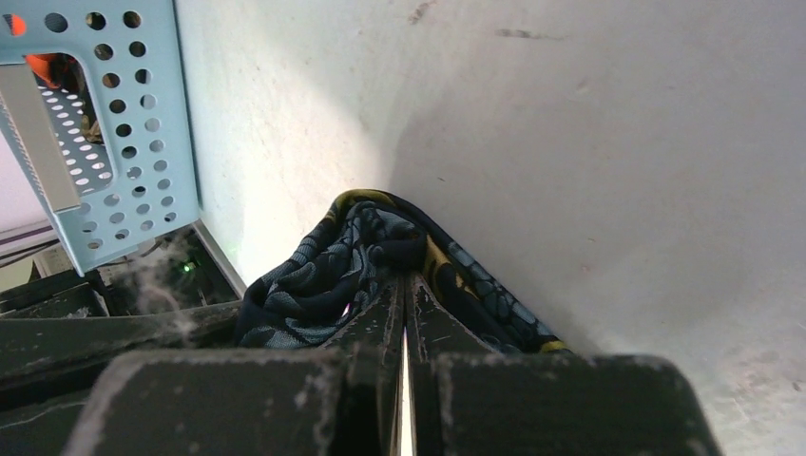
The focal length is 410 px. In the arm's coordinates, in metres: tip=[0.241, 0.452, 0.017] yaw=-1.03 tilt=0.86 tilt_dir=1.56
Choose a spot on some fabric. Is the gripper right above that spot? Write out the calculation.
Fabric: at (376, 239)
Where the gripper would land: (419, 268)
Offset right in the image ≈ -0.001 m
Offset up in the image ≈ 0.019 m
Image right, in the arm's axes = (cos(yaw), sin(yaw)) = (cos(-1.03), sin(-1.03)) = (0.515, -0.857)
Image up, in the arm's axes = (-sin(yaw), cos(yaw)) = (0.857, 0.515)
Move = offset right * image right + offset up * image up = -0.001 * (0.515, -0.857) + 0.019 * (0.857, 0.515) = (0.016, 0.011) m
Goal = tip + move = (0.241, 0.452) + (0.016, 0.011) = (0.257, 0.463) m
Length of the move = sqrt(0.016^2 + 0.011^2) = 0.019 m
Lined up (within 0.02 m)? 0.019 < 0.02, so yes
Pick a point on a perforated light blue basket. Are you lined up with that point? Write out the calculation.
Perforated light blue basket: at (132, 176)
Where the gripper would land: (419, 268)
Offset right in the image ≈ -0.203 m
Offset up in the image ≈ 0.000 m
Image right, in the arm's axes = (cos(yaw), sin(yaw)) = (cos(-1.03), sin(-1.03)) = (0.515, -0.857)
Image up, in the arm's axes = (-sin(yaw), cos(yaw)) = (0.857, 0.515)
Move = offset right * image right + offset up * image up = -0.203 * (0.515, -0.857) + 0.000 * (0.857, 0.515) = (-0.105, 0.174) m
Goal = tip + move = (0.241, 0.452) + (-0.105, 0.174) = (0.136, 0.626) m
Length of the move = sqrt((-0.105)^2 + 0.174^2) = 0.203 m
Lined up (within 0.02 m)? 0.203 >= 0.02, so no
